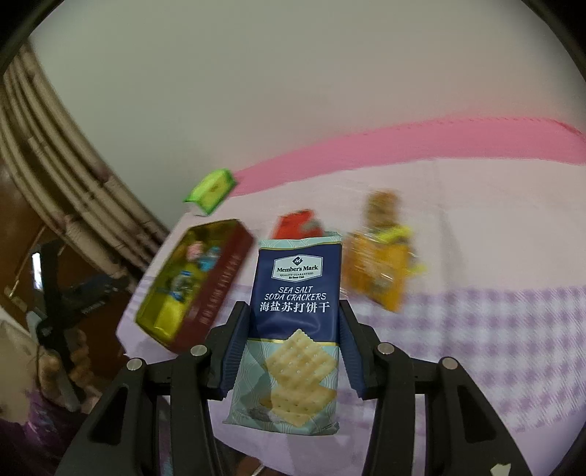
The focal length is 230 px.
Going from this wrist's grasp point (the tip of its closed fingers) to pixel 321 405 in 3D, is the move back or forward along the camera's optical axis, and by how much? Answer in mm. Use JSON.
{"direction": "back", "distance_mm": 39}

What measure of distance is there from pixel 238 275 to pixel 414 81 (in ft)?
1.666

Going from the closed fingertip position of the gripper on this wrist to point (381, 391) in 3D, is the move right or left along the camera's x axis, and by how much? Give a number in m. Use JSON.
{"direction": "right", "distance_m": 0.030}

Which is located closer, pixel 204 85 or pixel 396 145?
pixel 396 145

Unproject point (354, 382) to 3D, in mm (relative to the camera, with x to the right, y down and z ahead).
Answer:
(25, 53, 75)

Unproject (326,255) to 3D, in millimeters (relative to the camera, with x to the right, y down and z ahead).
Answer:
(20, 4, 130)

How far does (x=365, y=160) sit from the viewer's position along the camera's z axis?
0.391 m

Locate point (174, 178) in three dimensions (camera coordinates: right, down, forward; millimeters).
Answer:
(-470, -281, 780)

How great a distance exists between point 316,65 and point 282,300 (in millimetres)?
482

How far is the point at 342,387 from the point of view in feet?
0.570

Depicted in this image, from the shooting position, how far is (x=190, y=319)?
10.60 inches

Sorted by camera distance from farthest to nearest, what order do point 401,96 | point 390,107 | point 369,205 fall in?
1. point 390,107
2. point 401,96
3. point 369,205

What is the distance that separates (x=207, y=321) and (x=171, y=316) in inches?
5.07

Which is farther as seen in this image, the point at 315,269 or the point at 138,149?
the point at 138,149

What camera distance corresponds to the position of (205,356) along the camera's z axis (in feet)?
0.243

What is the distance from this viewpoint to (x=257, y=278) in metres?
0.127

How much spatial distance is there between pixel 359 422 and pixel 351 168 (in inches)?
15.39

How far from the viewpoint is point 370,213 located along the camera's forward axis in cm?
26.9

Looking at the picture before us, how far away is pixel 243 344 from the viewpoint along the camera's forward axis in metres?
0.100

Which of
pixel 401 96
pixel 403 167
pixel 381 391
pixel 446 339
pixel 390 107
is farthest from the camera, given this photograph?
pixel 390 107

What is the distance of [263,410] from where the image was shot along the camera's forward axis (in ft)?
0.294

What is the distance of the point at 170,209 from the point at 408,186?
1.031m

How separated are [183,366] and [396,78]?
532mm

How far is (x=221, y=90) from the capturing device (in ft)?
1.488

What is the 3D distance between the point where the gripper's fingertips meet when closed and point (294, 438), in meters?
0.143

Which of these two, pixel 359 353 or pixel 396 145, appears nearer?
pixel 359 353

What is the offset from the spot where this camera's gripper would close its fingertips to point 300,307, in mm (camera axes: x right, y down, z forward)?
(3, -6, -15)
